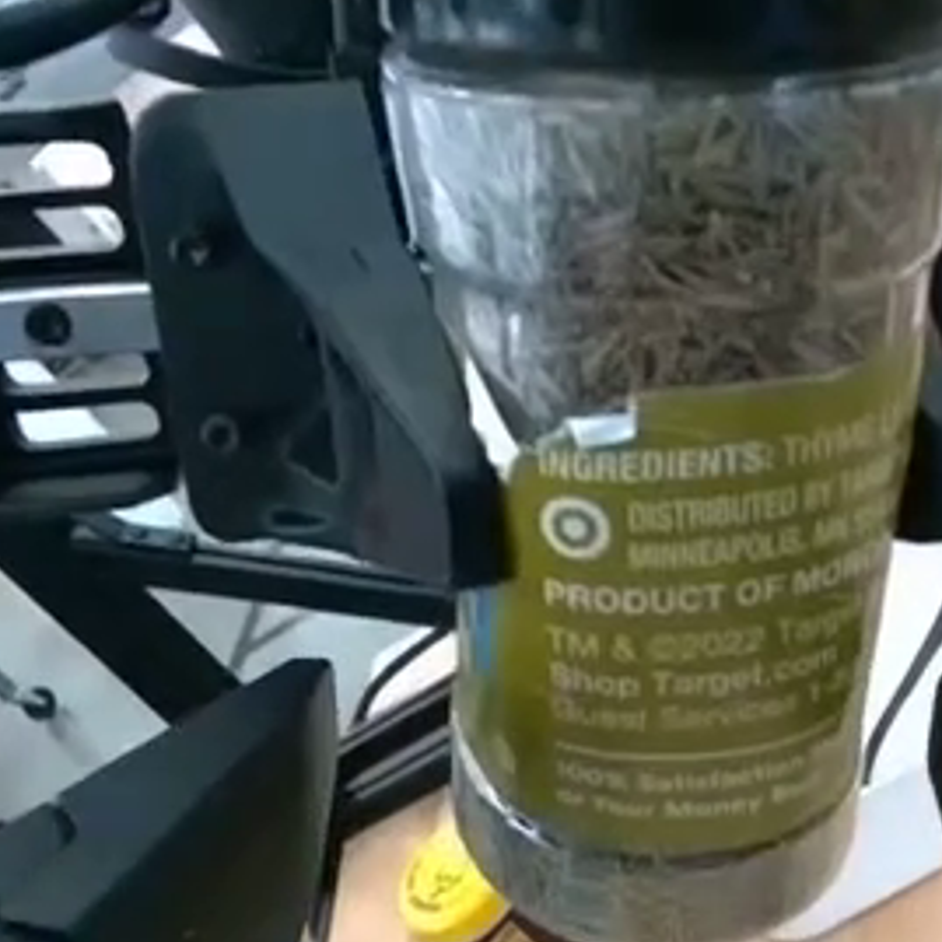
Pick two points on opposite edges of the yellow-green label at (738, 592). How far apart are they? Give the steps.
Physical span ~ 3.1 cm
Endpoints: (517, 558), (874, 614)
Span in pixels = sqrt((874 - 517)**2 + (614 - 558)**2) = 361 px
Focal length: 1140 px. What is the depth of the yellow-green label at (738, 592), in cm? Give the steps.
Distance from the camera = focal length * physical span / span in pixels = 1140 * 3.1 / 361 = 9.8 cm
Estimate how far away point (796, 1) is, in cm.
7.0
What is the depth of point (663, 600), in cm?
9.1
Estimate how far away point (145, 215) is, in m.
0.138
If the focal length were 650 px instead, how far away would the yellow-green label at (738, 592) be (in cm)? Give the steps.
Distance from the camera = focal length * physical span / span in pixels = 650 * 3.1 / 361 = 5.6 cm
